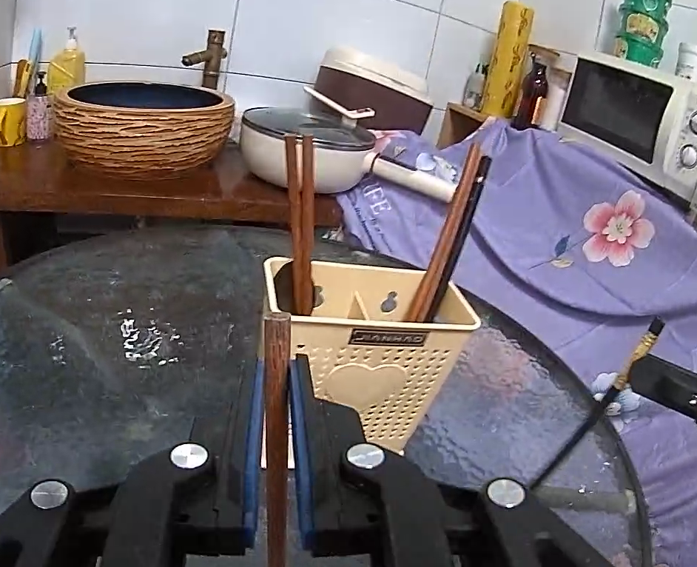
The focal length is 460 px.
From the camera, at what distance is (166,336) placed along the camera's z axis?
44.4 centimetres

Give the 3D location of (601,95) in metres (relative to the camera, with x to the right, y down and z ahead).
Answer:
(0.646, -0.439, 0.928)

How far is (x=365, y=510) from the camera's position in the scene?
7.2 centimetres

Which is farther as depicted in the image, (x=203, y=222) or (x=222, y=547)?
(x=203, y=222)

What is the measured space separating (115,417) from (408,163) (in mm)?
750

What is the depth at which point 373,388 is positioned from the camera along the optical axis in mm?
312

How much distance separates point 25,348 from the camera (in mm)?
361

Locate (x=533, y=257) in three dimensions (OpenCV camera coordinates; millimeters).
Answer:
(381, -47, 878)

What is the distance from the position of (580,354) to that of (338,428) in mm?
797

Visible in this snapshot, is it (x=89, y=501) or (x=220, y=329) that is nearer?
(x=89, y=501)

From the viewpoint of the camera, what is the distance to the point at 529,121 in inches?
43.07

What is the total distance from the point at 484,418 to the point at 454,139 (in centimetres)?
110.7

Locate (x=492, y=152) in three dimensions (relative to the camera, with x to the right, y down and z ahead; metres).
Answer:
(0.384, -0.330, 1.111)

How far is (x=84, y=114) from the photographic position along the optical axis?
0.653 m

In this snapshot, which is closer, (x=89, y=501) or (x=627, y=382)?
(x=89, y=501)

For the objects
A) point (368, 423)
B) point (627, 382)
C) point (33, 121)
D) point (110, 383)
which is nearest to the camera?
point (627, 382)

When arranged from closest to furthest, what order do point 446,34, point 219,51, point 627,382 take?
point 627,382
point 219,51
point 446,34

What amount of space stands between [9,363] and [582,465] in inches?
23.34

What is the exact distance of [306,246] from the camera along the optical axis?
29.8cm

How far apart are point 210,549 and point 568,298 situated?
854 mm

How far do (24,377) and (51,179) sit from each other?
52.7 centimetres

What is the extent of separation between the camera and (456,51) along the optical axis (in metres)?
1.270

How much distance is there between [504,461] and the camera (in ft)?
1.330
